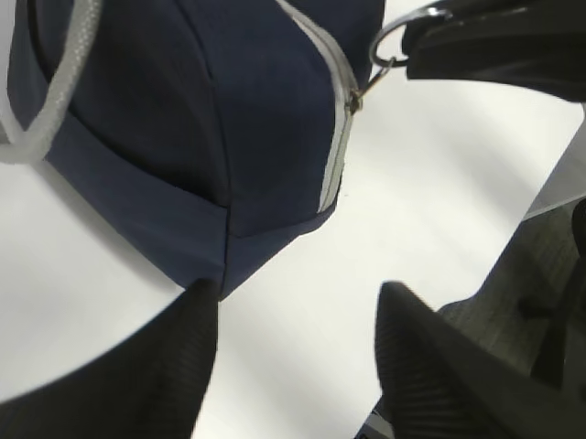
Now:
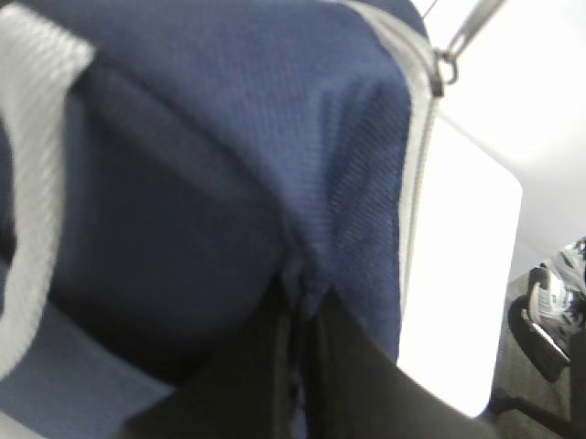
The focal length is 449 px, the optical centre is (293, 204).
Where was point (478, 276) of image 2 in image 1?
[505, 196]
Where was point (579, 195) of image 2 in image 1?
out of view
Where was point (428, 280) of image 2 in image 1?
[454, 193]
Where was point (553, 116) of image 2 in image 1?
out of view
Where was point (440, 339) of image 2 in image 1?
[448, 242]
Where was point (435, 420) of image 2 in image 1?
on the gripper
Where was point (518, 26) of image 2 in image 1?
out of view
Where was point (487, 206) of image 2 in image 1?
[541, 132]
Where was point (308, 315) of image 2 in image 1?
on the gripper
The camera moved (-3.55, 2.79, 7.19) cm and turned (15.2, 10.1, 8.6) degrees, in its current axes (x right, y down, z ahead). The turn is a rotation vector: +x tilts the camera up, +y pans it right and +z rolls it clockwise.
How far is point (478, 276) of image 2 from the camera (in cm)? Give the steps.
In image 1: (505, 196)
Lens distortion: small
Corrected for the turn = (505, 196) rotated by (-15.2, -10.1, -8.6) degrees = (423, 289)
Disparity in x = 423 − 478 = -55 px
Pixels from centre = 423 − 293 = 130 px
Depth = (focal length × move right − pixels from centre × move ahead) ÷ disparity = (449 × (-3.55) − 130 × 7.19) ÷ (-55) = (-1593.95 − 934.7) ÷ (-55) = -2528.65 ÷ (-55) = 46.0 cm
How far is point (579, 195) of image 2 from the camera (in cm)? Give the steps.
In image 1: out of view, so can't triangulate
Depth ≈ 64.0 cm
